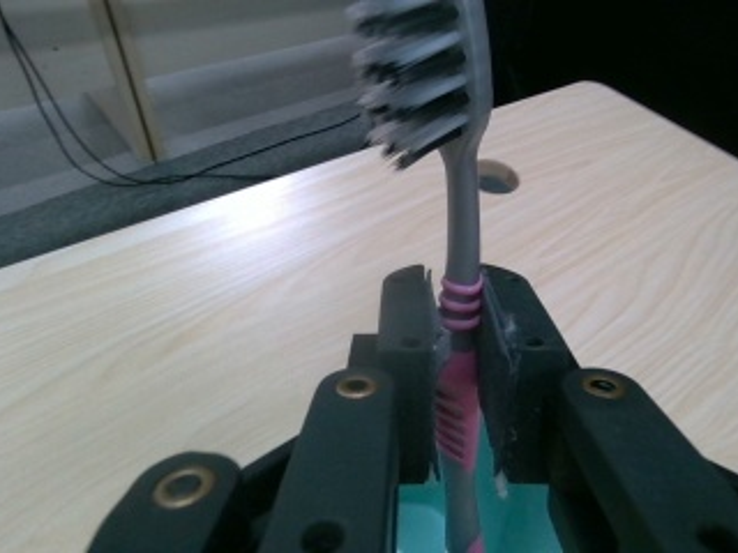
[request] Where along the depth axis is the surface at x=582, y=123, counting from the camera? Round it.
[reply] It's roughly 50 centimeters from the lens.
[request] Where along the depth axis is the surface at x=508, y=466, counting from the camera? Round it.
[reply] It's roughly 8 centimeters from the lens.
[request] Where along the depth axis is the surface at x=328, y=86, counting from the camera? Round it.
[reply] It's roughly 183 centimeters from the lens.
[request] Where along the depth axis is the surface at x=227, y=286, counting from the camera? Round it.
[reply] It's roughly 33 centimeters from the lens.
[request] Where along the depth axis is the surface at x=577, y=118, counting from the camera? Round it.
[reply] It's roughly 51 centimeters from the lens.
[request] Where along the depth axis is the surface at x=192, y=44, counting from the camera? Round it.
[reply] It's roughly 132 centimeters from the lens.
